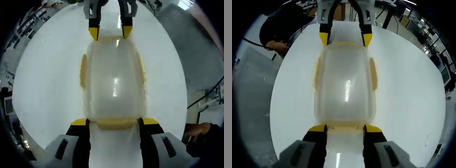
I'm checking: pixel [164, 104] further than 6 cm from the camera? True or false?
True.

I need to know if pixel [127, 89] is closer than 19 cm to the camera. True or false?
True.

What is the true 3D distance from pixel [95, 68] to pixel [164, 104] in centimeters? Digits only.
16.6

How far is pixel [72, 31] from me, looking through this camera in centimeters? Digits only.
18.9

